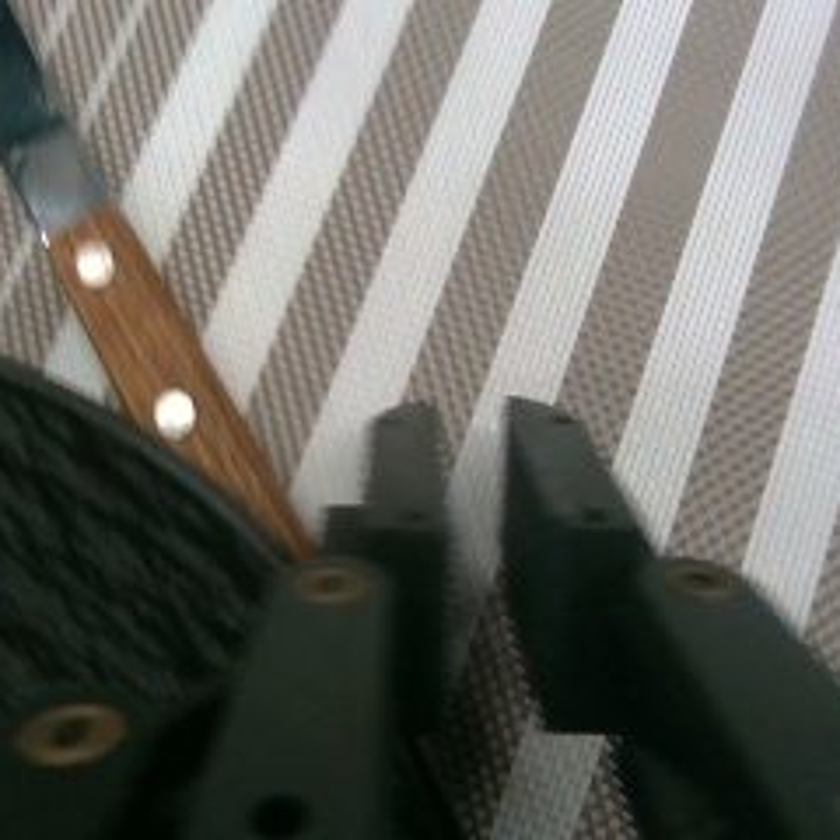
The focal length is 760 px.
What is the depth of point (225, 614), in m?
0.096
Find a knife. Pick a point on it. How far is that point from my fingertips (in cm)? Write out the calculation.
Where the fingertips would meet: at (457, 463), depth ≈ 11.2 cm
Knife: at (173, 397), depth ≈ 11.1 cm
Forward = object depth - fingertip depth = 11.1 - 11.2 = -0.1 cm
Right of the fingertips ≈ -4.2 cm
Down from the fingertips ≈ -1.0 cm
Distance = √(forward² + right² + down²) = √((-0.1)² + (-4.2)² + (-1.0)²) = 4.3 cm
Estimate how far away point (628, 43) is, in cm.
12.9
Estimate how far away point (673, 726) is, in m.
0.061
